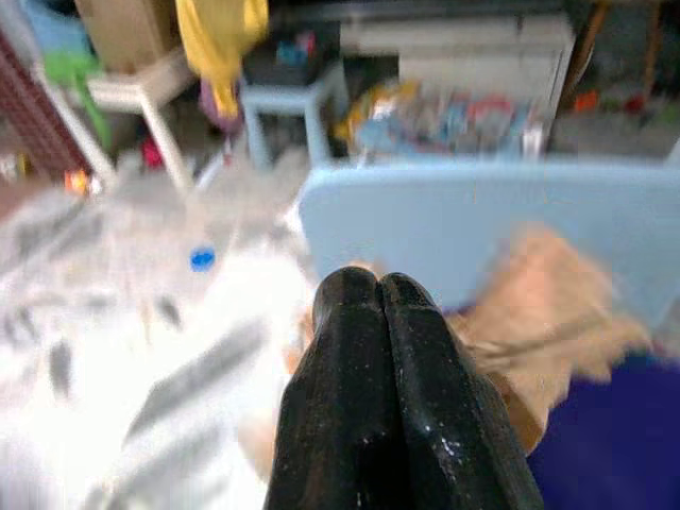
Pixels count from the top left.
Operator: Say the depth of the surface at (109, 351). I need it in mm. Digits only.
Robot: 1026
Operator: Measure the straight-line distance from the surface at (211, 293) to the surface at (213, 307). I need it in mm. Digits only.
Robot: 46
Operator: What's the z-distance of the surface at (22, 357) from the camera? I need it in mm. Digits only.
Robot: 1046
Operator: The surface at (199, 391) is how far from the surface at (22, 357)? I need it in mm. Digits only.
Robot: 484
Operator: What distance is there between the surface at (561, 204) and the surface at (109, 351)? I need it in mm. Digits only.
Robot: 1030
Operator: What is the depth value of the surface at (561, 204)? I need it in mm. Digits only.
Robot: 356
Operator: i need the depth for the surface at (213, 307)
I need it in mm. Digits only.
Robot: 1078
